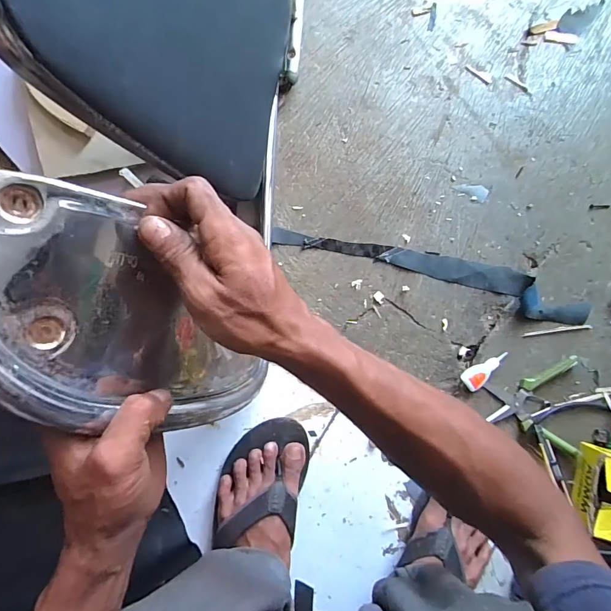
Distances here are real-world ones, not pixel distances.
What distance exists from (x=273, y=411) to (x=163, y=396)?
0.319m

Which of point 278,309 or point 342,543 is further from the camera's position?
point 342,543

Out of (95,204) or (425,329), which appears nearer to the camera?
(95,204)

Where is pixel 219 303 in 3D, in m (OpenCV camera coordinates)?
(-0.051, -0.003, 0.241)

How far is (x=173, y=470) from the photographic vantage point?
0.576m

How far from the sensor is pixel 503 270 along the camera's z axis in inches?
23.31

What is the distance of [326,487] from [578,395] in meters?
0.417

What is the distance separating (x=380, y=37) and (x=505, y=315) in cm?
51.2

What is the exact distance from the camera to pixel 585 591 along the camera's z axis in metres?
0.227

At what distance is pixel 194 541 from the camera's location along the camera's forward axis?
22.28 inches

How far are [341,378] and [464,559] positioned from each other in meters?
0.430

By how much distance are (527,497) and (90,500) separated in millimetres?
285

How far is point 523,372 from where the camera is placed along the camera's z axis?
0.587 meters

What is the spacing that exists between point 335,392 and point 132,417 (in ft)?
0.432

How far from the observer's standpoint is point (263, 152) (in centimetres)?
58.0

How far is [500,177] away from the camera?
1.953 feet

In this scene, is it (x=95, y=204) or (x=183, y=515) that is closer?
(x=95, y=204)

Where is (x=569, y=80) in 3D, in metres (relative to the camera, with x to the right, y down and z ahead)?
(0.451, -0.384, 0.596)

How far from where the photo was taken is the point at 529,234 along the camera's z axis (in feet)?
1.942

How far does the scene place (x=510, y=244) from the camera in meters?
0.592

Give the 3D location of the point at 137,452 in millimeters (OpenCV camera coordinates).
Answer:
(-102, 89, 258)
